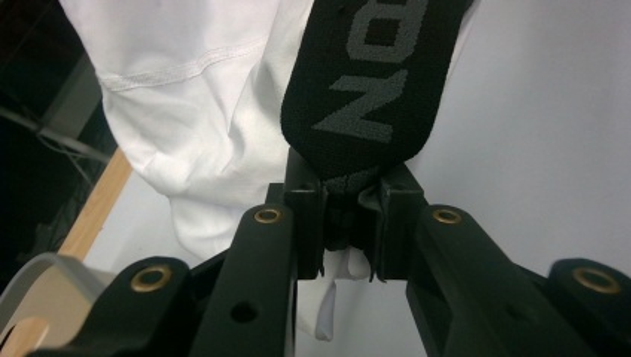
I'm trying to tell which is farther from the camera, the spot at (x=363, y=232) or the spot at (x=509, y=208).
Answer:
spot at (x=509, y=208)
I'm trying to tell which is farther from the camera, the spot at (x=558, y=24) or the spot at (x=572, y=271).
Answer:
spot at (x=558, y=24)
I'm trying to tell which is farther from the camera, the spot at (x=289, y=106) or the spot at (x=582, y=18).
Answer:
spot at (x=582, y=18)
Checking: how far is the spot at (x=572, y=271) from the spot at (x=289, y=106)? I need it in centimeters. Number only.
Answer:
7.4
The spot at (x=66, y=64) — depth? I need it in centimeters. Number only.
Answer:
145.9
